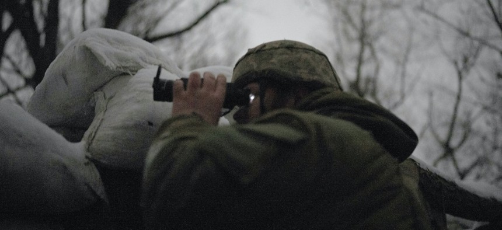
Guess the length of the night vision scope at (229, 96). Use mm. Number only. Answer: 231
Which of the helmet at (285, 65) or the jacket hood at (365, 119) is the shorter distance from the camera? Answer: jacket hood
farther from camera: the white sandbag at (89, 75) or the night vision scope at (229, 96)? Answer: white sandbag
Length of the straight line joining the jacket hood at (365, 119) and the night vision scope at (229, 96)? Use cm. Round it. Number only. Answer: 32
